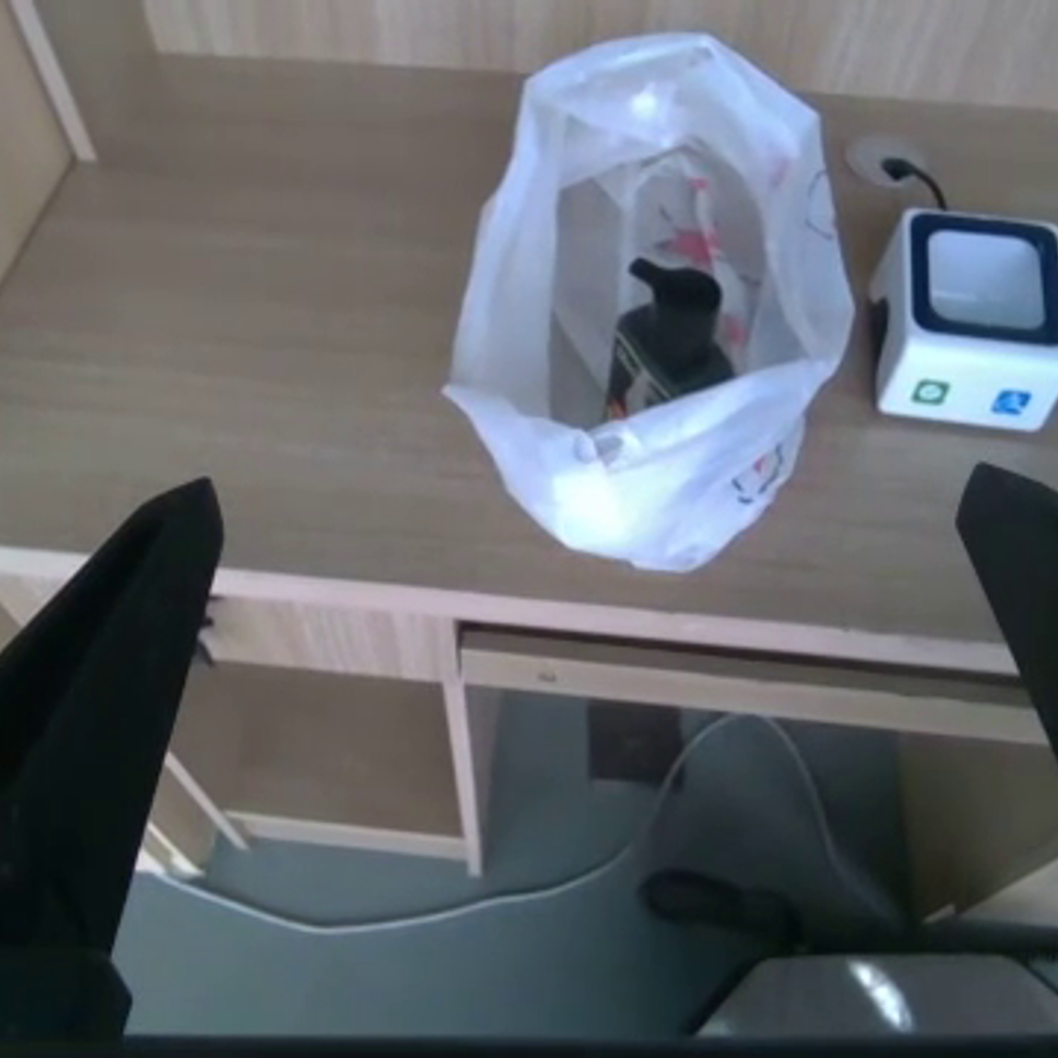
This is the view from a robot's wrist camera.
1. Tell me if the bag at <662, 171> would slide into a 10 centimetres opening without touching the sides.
No.
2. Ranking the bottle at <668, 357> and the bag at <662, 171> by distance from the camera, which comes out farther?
The bag.
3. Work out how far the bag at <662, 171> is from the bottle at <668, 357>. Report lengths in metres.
~0.264 metres.
